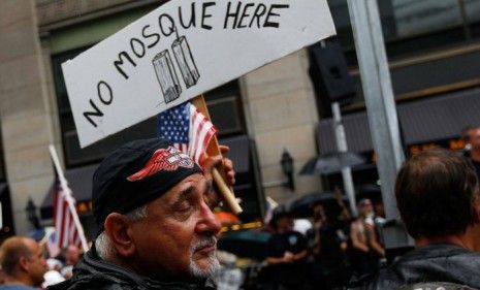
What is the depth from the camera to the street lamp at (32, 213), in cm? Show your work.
Edges: (29, 197), (37, 229)
Actual size across the view: about 37.0 cm
Apparent size = sqrt((37 - 29)^2 + (229 - 197)^2) = 33 px
Focal length: about 730 px
Distance from the camera = focal length * actual size / apparent size = 730 * 37.0 / 33 = 818.5 cm
